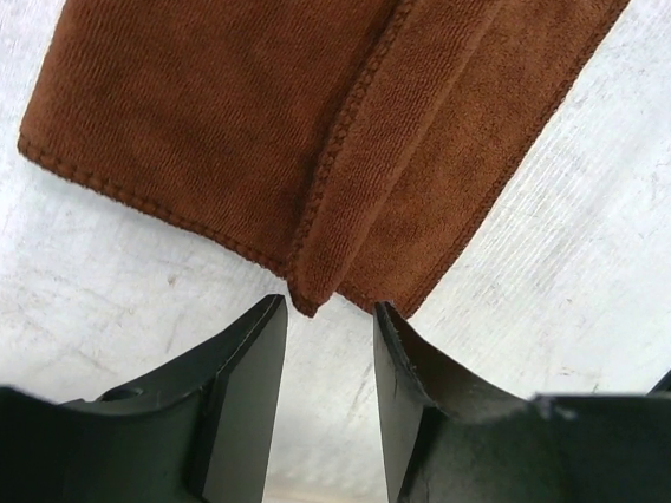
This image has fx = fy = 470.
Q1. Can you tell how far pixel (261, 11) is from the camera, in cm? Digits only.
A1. 13.9

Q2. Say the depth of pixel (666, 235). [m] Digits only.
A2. 0.218

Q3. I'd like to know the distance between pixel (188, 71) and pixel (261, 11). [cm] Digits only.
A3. 2.8

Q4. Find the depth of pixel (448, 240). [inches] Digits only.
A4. 7.4

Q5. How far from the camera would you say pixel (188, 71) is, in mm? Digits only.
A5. 140

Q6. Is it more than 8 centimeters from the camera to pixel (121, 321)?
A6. yes

